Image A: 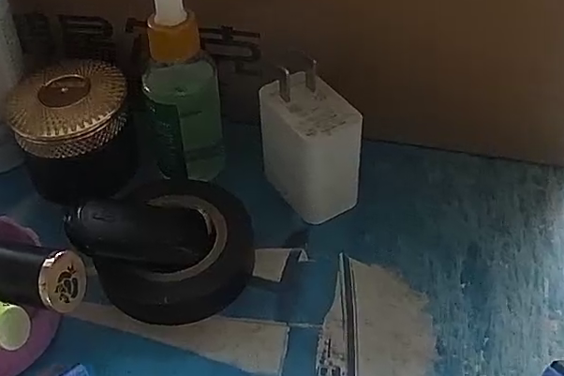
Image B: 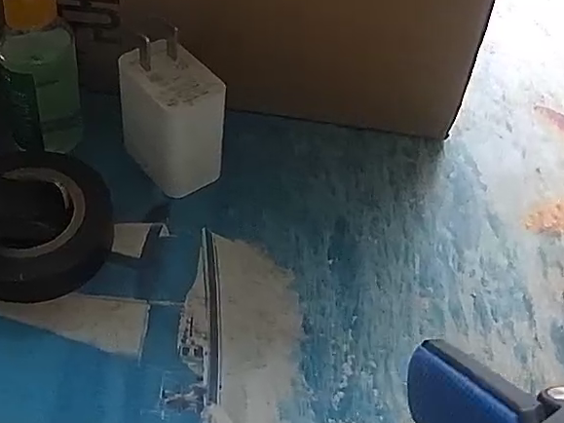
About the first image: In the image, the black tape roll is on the left.
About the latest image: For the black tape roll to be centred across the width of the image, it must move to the right.
